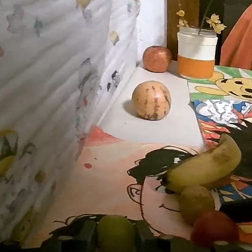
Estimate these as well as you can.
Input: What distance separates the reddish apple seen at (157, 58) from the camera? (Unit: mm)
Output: 523
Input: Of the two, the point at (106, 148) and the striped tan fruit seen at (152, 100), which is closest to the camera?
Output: point at (106, 148)
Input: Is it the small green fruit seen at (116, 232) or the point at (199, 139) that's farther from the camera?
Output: point at (199, 139)
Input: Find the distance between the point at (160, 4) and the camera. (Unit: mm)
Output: 547
